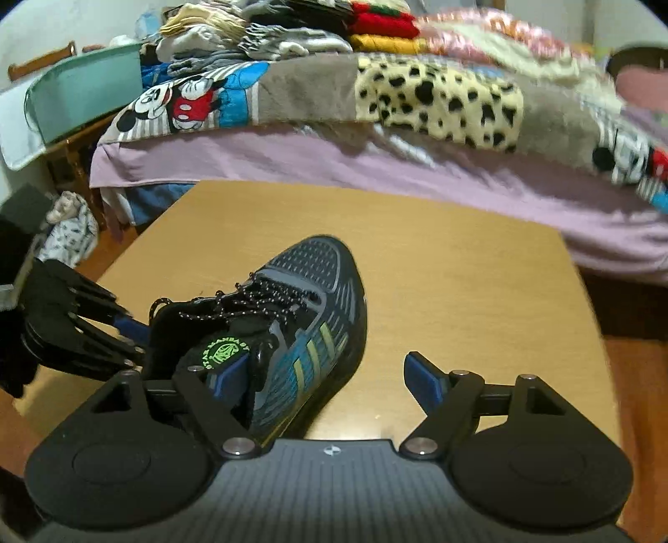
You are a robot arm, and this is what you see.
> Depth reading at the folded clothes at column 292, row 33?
487 mm
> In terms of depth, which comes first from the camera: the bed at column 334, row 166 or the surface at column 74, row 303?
The surface at column 74, row 303
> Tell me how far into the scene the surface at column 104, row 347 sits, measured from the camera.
166 mm
